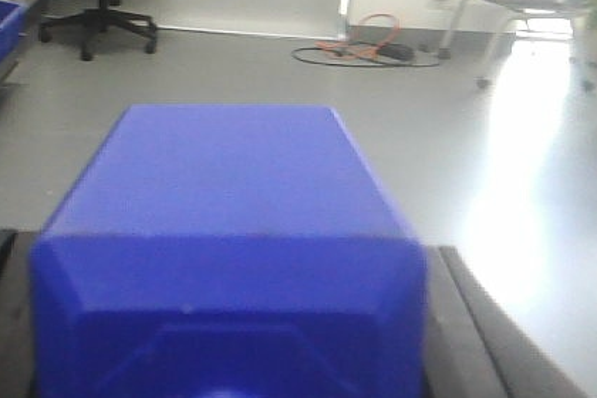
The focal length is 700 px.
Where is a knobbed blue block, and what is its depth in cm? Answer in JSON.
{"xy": [230, 323], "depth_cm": 7.0}
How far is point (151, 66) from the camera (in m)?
3.20
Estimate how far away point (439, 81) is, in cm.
315.5
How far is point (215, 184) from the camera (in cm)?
9.1
